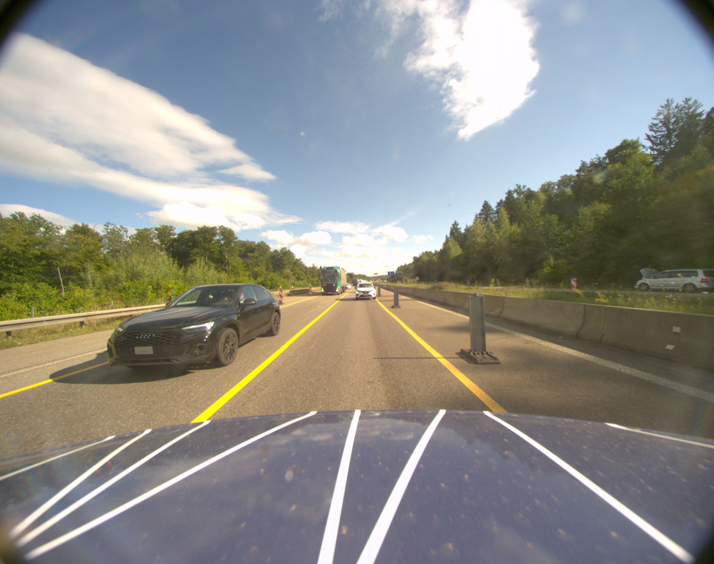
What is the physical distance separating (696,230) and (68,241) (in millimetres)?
84606

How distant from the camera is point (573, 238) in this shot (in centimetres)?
3324

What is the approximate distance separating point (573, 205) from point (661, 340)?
77.9 m

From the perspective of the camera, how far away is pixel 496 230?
167ft

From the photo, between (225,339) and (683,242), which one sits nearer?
(225,339)

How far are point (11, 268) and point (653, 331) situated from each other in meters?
55.9

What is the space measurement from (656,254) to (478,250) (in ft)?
117

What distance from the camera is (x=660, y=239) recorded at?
23056 millimetres

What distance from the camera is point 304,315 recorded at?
13.6 m

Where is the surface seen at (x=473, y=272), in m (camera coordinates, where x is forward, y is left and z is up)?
(62.41, -28.60, 3.11)

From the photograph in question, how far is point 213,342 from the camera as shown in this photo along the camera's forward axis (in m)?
4.46

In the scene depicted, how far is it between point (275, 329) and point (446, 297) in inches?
476

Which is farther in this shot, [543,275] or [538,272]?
[538,272]

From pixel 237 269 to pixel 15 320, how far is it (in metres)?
75.6

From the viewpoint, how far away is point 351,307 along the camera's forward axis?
16785 mm

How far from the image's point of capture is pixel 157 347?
4094mm

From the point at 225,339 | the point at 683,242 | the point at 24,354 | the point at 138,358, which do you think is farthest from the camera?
the point at 683,242

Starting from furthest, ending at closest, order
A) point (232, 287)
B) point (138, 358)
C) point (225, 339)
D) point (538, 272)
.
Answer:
point (538, 272) → point (232, 287) → point (225, 339) → point (138, 358)

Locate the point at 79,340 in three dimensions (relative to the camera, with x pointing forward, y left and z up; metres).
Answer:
(8.49, 9.45, -1.89)

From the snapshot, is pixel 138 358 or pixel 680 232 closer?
pixel 138 358

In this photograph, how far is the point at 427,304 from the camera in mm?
16881

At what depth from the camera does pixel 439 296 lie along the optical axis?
17.8 meters

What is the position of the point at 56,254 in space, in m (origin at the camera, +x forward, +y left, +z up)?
(32.75, 39.50, 3.90)
